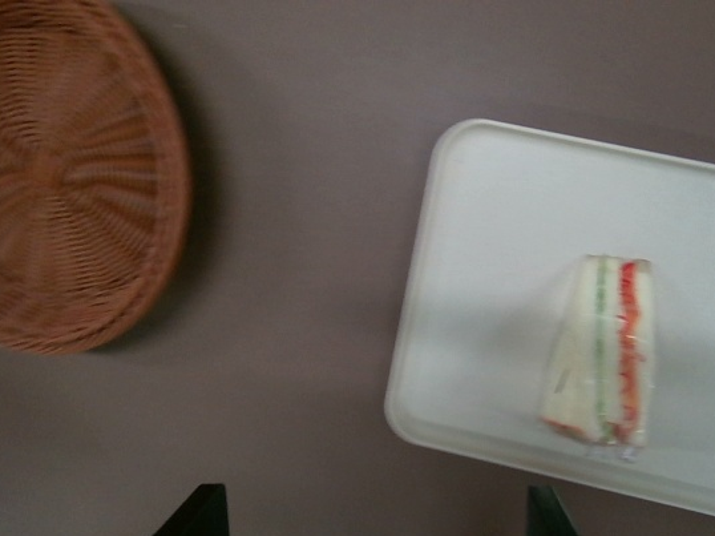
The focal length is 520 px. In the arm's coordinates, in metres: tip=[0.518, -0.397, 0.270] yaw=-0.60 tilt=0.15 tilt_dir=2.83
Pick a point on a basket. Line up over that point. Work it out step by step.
Basket: pixel (89, 160)
Going straight down, the gripper lands at: (449, 322)
Offset right in the image ≈ -0.294 m
Offset up in the image ≈ 0.133 m
Image right, in the arm's axes = (cos(yaw), sin(yaw)) = (cos(-0.60), sin(-0.60)) = (0.825, -0.565)
Image up, in the arm's axes = (-sin(yaw), cos(yaw)) = (0.565, 0.825)
Move = offset right × image right + offset up × image up = -0.294 × (0.825, -0.565) + 0.133 × (0.565, 0.825) = (-0.167, 0.276) m
Target = tip + move = (0.518, -0.397) + (-0.167, 0.276) = (0.351, -0.121) m
Distance to move = √((-0.167)² + 0.276²) = 0.323 m
Already lined up (within 0.02 m)? 0.323 ≥ 0.02, so no
